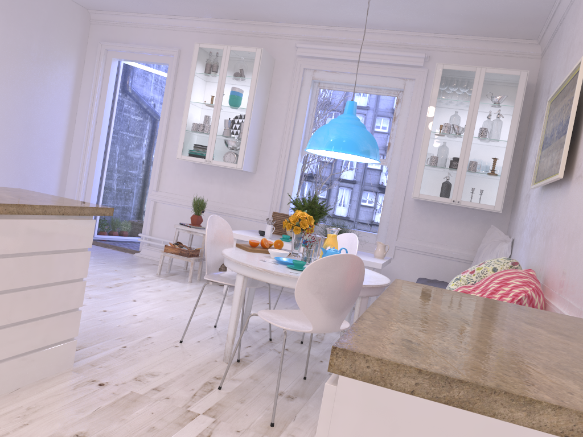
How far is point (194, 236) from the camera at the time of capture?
6023mm

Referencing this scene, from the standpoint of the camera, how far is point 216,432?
7.21 ft

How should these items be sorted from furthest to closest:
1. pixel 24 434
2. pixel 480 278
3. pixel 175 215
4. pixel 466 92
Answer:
pixel 175 215 > pixel 466 92 > pixel 480 278 > pixel 24 434

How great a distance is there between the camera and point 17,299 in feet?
7.19

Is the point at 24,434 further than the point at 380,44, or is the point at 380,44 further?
the point at 380,44

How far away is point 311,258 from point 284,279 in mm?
553

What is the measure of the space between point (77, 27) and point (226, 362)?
512 cm

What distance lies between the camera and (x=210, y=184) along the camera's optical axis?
19.5 ft

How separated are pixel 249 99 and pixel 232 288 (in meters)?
2.01

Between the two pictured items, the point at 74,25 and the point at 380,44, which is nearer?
the point at 380,44

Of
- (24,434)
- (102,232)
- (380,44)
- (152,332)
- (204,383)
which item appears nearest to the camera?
(24,434)

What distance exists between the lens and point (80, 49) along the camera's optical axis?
21.0 ft

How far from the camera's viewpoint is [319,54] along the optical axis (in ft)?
17.9

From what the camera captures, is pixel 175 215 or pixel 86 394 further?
pixel 175 215

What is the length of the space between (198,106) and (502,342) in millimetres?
4947

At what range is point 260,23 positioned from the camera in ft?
18.7

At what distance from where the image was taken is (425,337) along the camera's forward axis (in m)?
1.02

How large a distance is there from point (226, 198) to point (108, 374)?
11.4 ft

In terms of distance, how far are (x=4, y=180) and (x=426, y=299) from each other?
559 cm

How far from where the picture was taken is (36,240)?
2.23 meters

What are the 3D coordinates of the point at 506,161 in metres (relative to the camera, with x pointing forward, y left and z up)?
(4.62, -1.97, 0.52)

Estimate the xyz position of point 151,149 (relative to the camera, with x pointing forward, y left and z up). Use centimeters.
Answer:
(715, 199, 98)

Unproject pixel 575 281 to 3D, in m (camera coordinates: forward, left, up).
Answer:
(2.16, -1.22, -0.27)
